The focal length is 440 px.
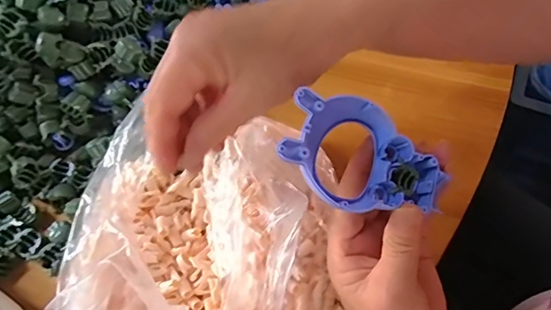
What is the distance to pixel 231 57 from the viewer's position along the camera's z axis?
0.723 ft

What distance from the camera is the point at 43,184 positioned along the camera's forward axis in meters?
0.372

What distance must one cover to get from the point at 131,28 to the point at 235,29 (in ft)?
0.627

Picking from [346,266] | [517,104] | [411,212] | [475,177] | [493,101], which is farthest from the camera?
[517,104]

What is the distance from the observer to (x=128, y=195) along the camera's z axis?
32.6cm

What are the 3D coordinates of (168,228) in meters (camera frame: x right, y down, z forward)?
(-0.069, 0.050, 0.322)

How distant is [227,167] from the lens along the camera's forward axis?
0.318 meters

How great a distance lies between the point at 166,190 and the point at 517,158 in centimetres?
79.6

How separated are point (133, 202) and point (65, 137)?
88 millimetres

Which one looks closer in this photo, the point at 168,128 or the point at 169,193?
the point at 168,128

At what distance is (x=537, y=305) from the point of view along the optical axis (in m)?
0.369

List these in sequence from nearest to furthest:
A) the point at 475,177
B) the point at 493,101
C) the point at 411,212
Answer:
the point at 411,212 < the point at 475,177 < the point at 493,101

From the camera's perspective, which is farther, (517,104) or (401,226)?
(517,104)

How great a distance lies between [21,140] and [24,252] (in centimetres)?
8.4

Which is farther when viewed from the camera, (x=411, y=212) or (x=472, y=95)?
(x=472, y=95)

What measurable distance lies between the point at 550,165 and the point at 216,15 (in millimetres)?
862

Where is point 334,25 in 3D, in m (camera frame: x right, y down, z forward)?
(0.031, -0.065, 0.222)

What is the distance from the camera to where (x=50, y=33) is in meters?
0.366

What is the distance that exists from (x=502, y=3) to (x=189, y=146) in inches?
7.62

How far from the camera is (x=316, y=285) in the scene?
11.19 inches

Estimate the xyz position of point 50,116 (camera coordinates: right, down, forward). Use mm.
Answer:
(-164, -29, 374)

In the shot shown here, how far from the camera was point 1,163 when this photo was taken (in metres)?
0.372

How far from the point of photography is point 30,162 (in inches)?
14.36
